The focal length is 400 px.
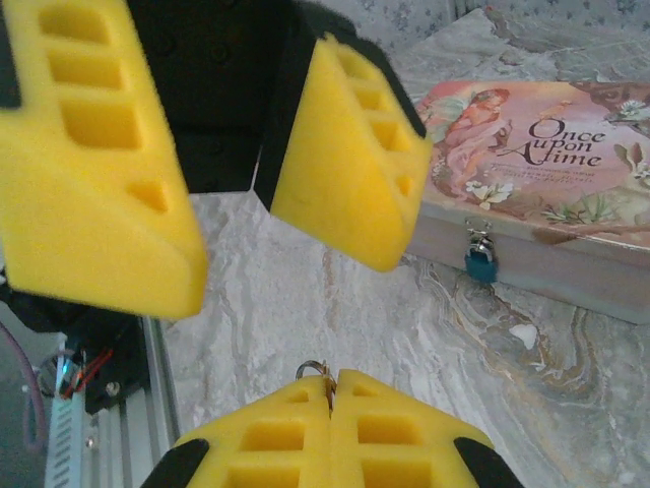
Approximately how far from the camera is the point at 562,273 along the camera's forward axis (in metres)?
0.289

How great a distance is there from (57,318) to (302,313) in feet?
0.809

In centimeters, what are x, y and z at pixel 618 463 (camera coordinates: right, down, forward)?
(17.8, 13.4, 24.0)

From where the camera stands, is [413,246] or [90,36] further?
[413,246]

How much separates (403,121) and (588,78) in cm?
51.8

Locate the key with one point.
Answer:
[316,373]

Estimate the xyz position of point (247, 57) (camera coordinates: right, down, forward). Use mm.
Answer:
(-21, -50, 105)

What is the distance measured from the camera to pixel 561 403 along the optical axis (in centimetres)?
27.1

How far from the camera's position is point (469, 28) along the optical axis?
2.227 feet

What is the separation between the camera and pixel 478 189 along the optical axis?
31.0cm

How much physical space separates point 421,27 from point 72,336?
2.451 feet

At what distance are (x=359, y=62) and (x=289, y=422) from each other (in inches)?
3.41

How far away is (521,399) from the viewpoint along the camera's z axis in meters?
0.281

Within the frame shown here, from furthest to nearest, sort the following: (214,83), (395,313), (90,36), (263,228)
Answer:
(263,228) > (395,313) > (214,83) > (90,36)

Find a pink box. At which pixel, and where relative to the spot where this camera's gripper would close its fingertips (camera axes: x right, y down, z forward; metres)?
(554,153), offset (0.175, -0.106, 0.212)

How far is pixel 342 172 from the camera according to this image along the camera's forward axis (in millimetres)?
92

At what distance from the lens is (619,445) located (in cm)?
24.5

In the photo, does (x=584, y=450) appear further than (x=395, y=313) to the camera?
No

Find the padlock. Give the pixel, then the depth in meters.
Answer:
[479,259], 0.322 meters

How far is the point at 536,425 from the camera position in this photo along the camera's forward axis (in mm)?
267
